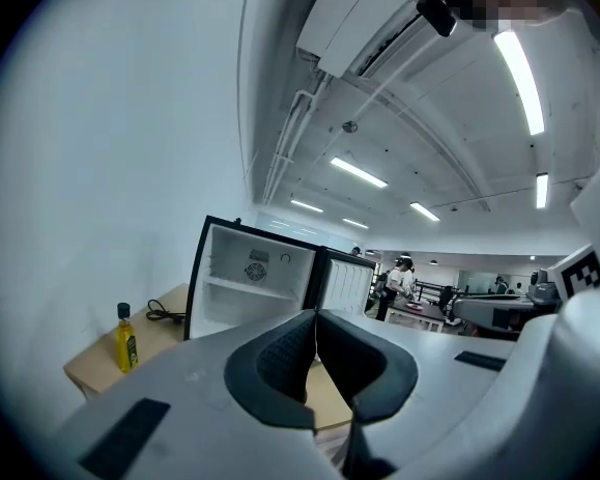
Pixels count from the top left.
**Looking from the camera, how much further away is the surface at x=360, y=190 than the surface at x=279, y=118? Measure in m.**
The surface at x=360, y=190 is 2.02 m farther back.

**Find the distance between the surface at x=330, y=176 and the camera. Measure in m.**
Its depth is about 4.01 m.

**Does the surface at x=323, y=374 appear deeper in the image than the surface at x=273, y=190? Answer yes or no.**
no

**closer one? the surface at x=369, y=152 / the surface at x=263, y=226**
The surface at x=369, y=152 is nearer.

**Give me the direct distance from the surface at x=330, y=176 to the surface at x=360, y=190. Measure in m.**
Close to 0.99 m.

